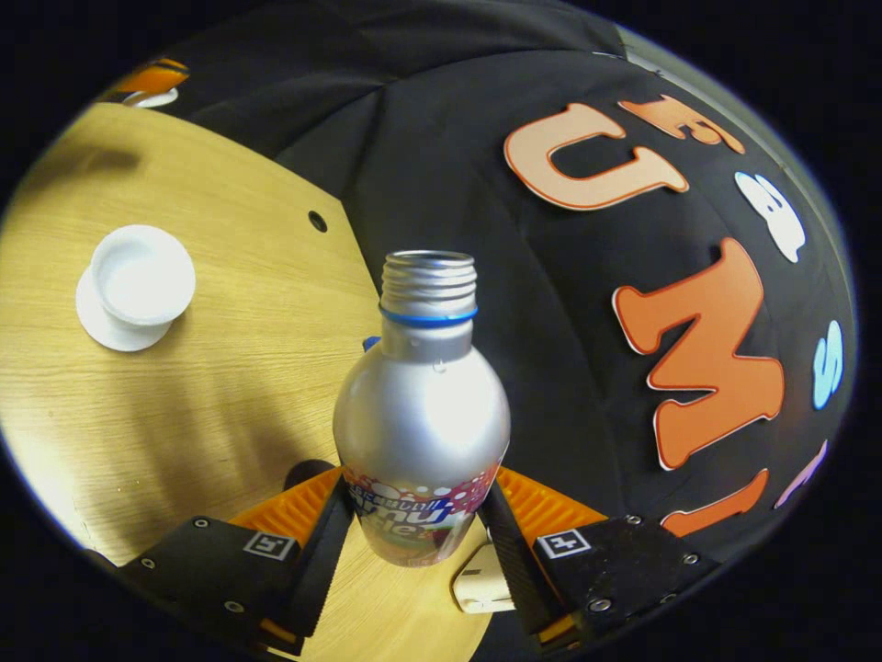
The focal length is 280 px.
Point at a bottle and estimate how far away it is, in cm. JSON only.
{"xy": [422, 410], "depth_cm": 7.9}
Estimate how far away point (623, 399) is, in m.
0.339
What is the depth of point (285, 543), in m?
0.060
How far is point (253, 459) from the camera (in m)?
0.217
